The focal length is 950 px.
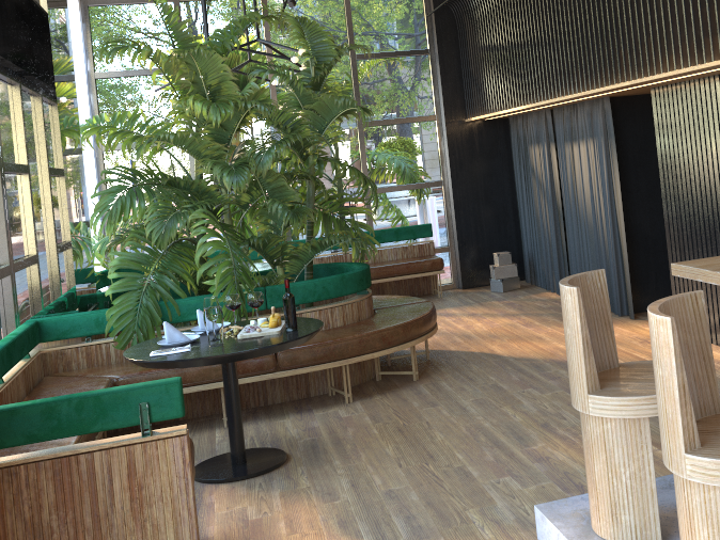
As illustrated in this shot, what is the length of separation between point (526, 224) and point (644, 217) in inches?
104

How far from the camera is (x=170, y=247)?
7.39 m

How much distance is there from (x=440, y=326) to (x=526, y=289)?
6.36 ft

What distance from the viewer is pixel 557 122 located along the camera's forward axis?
31.7 ft

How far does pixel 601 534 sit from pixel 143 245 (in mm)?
4431

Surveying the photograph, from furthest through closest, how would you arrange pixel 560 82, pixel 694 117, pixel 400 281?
pixel 400 281 → pixel 560 82 → pixel 694 117

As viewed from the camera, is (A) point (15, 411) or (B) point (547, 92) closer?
(A) point (15, 411)

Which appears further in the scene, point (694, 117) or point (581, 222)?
point (581, 222)

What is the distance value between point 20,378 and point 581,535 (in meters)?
3.87

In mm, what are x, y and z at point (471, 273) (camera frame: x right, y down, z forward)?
(1351, 54, 11585)

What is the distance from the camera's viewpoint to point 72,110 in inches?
299

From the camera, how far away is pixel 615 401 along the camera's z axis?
3.46 metres

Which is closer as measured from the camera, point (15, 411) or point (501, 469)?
point (15, 411)

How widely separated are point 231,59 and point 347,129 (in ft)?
5.14

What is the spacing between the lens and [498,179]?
37.8ft

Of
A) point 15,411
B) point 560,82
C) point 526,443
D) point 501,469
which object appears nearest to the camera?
point 15,411

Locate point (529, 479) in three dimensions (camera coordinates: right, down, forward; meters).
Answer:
(0.85, 1.05, 4.85)

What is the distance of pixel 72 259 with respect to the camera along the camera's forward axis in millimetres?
7020

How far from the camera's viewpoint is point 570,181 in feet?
31.1

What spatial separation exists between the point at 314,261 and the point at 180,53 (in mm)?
4390

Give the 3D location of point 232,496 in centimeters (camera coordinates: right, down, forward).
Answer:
(-64, 116, 532)

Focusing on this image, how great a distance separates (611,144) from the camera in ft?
27.1

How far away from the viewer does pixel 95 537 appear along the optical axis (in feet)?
13.9
